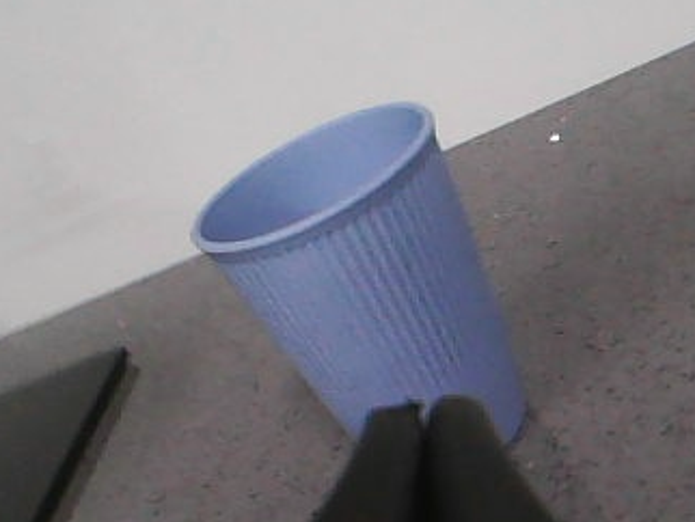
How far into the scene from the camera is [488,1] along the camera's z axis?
567mm

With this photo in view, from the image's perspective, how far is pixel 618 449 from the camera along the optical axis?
0.316 metres

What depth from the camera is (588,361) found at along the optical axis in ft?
1.183

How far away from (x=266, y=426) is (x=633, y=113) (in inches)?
9.36

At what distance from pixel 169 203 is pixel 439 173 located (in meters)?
0.357

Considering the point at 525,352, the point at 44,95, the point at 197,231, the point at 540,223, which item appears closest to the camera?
the point at 197,231

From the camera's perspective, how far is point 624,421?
0.325 meters

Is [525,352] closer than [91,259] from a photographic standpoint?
Yes

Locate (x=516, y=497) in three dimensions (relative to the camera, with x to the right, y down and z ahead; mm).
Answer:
(15, 20, 91)

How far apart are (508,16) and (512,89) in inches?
1.68

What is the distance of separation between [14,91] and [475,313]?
0.386 meters

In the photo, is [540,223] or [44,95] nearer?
[540,223]

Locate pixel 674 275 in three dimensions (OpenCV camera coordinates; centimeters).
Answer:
(12.0, 0.5, 38.0)

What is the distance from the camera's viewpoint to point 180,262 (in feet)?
2.138

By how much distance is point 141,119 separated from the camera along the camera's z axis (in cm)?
61.1

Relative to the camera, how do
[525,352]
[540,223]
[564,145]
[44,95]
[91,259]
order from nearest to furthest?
[525,352] < [540,223] < [564,145] < [44,95] < [91,259]

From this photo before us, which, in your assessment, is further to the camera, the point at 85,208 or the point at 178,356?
the point at 85,208

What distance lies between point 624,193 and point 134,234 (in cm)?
31.2

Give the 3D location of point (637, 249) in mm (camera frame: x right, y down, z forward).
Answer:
(114, -4, 409)

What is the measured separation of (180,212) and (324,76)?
122mm

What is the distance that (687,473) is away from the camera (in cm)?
29.5

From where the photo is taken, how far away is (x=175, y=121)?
610mm

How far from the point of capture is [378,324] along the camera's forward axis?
305 millimetres
